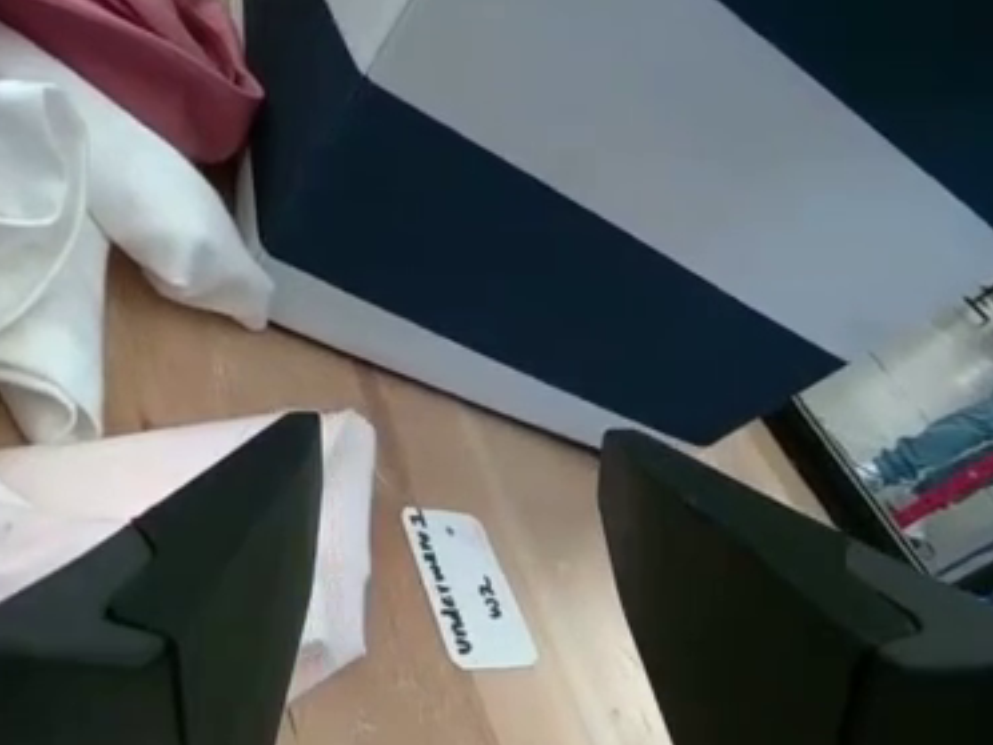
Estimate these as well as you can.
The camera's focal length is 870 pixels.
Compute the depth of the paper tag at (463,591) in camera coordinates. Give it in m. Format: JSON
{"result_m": 0.254}

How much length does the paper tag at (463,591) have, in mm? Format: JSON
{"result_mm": 50}

